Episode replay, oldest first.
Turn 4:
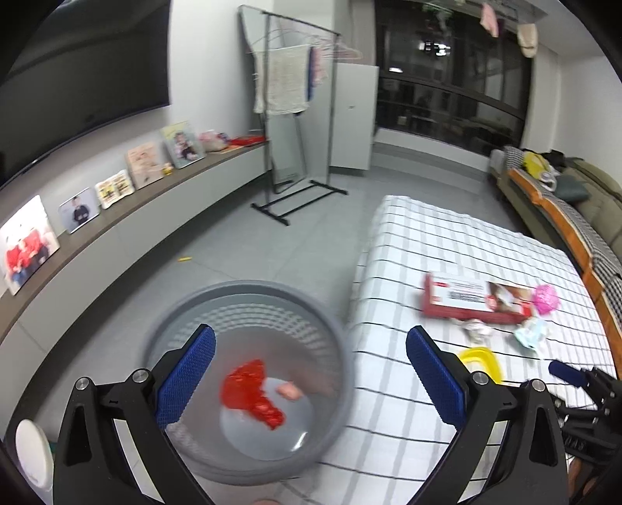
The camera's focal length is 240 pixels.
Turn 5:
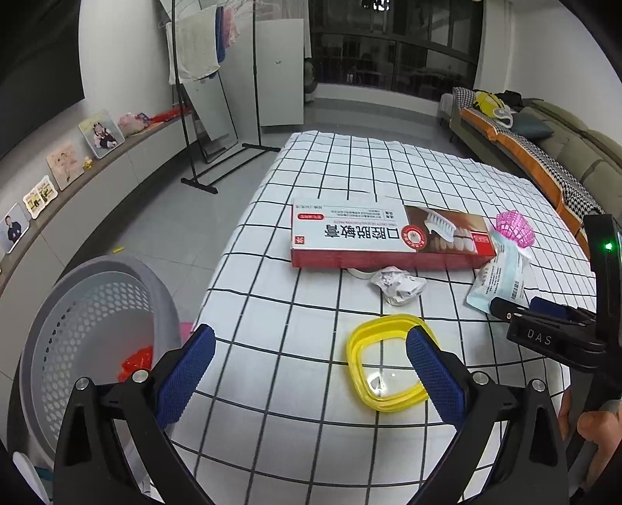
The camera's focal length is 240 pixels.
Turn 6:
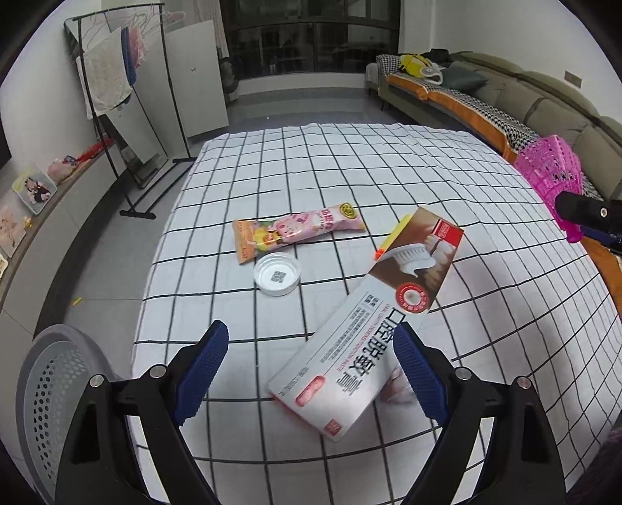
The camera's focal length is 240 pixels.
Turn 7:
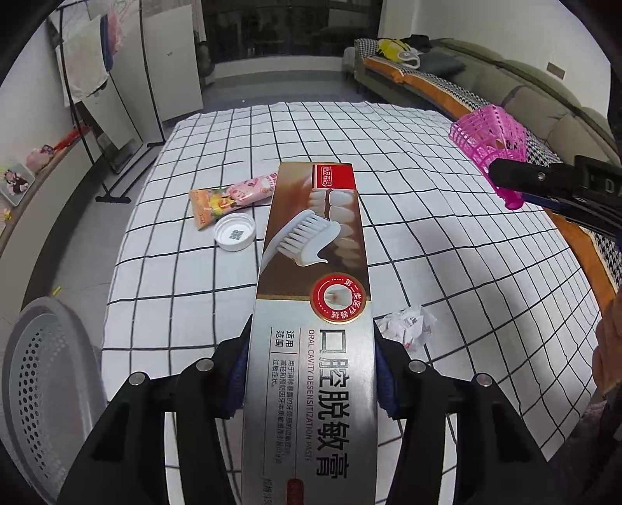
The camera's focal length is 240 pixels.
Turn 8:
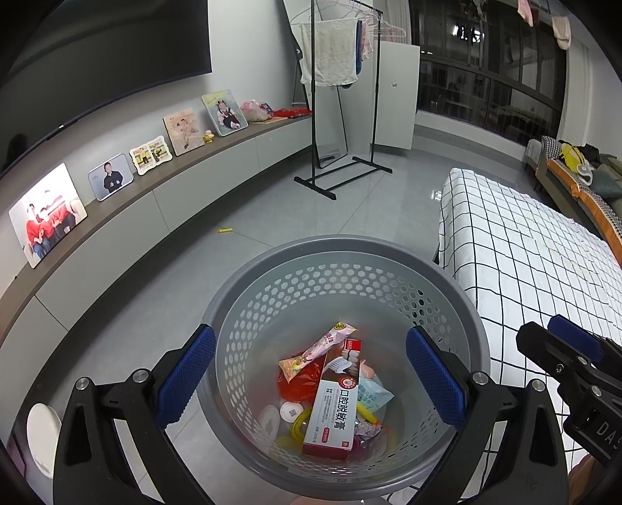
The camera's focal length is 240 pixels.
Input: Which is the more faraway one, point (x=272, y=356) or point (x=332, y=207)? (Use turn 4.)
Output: Point (x=332, y=207) lies farther out.
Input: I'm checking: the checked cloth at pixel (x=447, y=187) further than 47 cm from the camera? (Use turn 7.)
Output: No
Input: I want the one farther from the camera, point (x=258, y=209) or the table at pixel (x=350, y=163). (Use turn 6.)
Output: The table at pixel (x=350, y=163) is the farther one.
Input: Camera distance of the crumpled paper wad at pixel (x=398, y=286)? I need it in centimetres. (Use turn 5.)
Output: 19.1 cm from the camera.
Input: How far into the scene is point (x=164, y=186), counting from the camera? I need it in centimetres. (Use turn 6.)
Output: The depth is 116.8 cm.
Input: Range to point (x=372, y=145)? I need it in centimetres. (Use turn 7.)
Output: Roughly 33.7 cm from the viewpoint.
